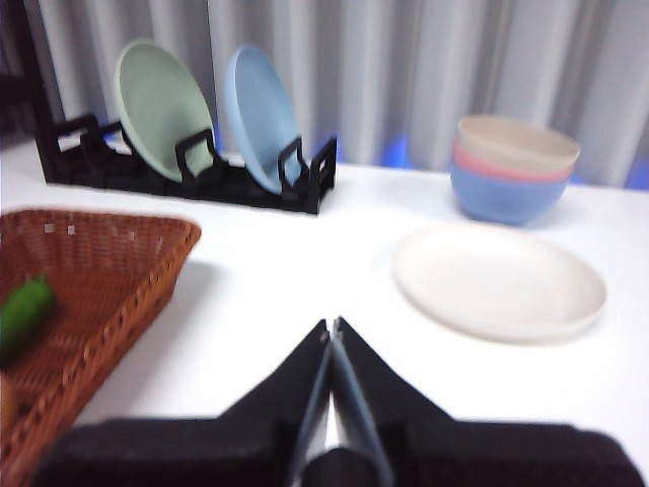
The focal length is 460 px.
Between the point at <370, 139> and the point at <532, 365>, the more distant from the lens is the point at <370, 139>.
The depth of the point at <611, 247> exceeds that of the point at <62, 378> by 0.333 metres.
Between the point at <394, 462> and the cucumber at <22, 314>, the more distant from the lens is the cucumber at <22, 314>.
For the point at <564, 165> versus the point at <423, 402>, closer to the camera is the point at <423, 402>.
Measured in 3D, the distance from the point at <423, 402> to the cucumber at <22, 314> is 0.348 metres.
